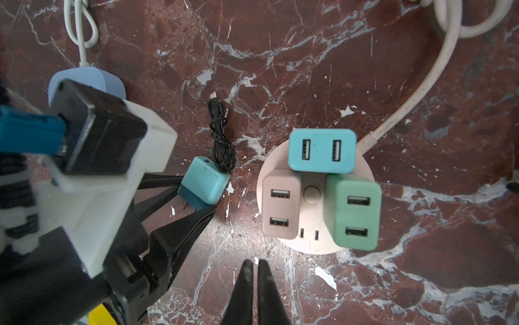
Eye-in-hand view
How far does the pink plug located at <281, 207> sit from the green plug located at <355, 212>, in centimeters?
4.6 cm
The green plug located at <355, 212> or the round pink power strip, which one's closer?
the green plug
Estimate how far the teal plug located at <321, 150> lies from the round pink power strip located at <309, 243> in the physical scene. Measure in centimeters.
9.0 cm
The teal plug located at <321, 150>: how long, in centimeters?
4.0 cm
